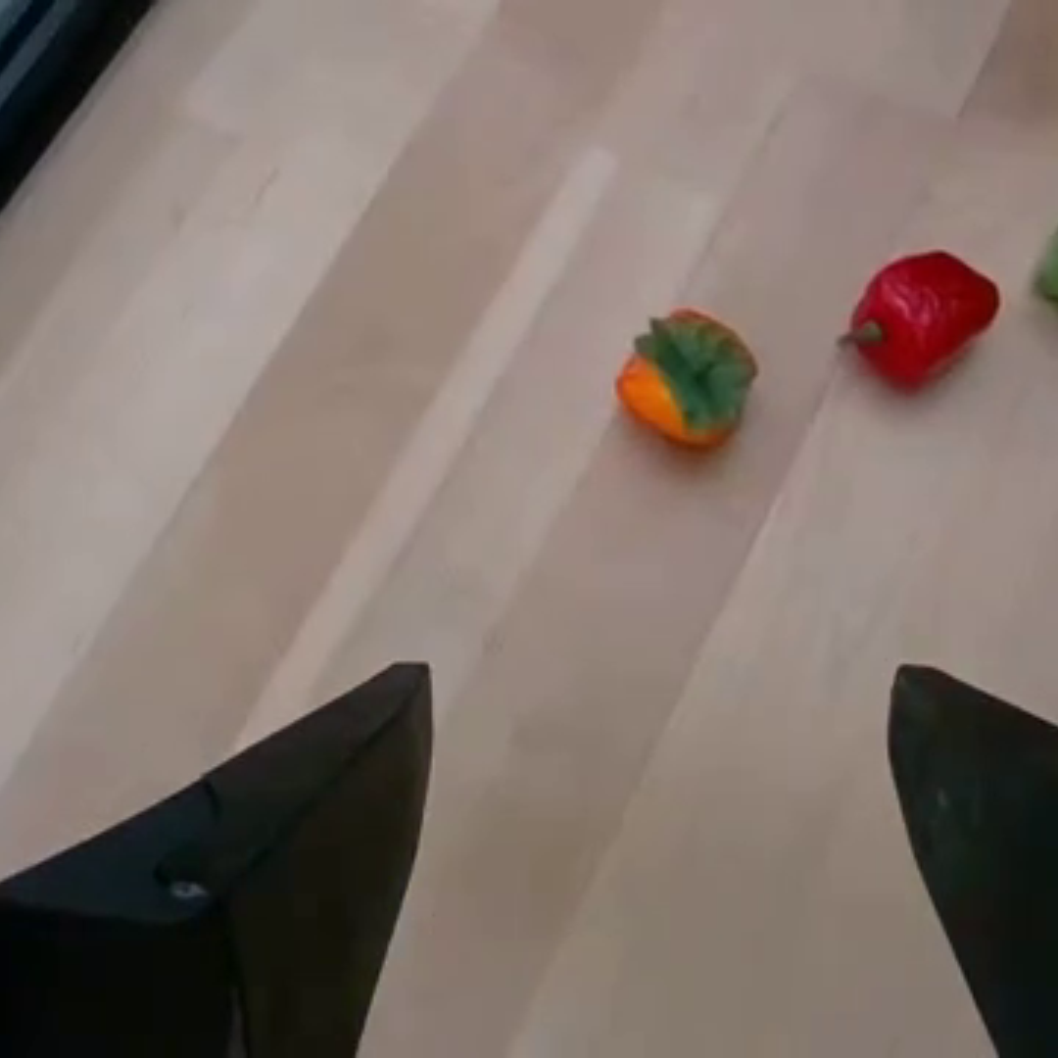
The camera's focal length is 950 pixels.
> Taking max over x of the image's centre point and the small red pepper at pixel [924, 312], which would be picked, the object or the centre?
The object.
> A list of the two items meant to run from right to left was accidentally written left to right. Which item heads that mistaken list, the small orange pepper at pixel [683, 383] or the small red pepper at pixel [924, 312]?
The small orange pepper.
